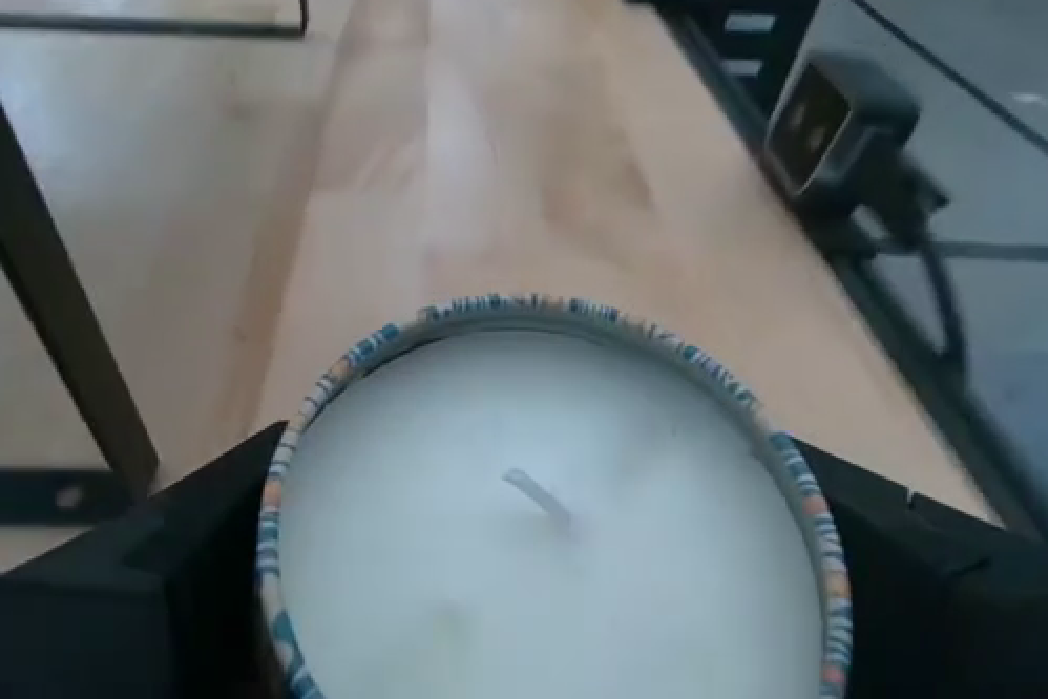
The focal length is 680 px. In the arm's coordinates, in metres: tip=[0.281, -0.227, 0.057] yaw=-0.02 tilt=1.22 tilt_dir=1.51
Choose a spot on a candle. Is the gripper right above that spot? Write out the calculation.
Candle: at (545, 511)
Going straight down, the gripper lands at: (518, 446)
Error right in the picture ≈ -0.001 m
Error up in the picture ≈ -0.025 m
Picture right, in the arm's axes = (cos(yaw), sin(yaw)) = (cos(-0.02), sin(-0.02)) = (1.000, -0.020)
Picture up, in the arm's axes = (-sin(yaw), cos(yaw)) = (0.020, 1.000)
Move = error right × picture right + error up × picture up = -0.001 × (1.000, -0.020) + (-0.025) × (0.020, 1.000) = (-0.002, -0.025) m
Goal = tip + move = (0.281, -0.227) + (-0.002, -0.025) = (0.279, -0.252) m
Length of the move = √((-0.002)² + (-0.025)²) = 0.025 m
Lined up (within 0.02 m)? 0.025 ≥ 0.02, so no
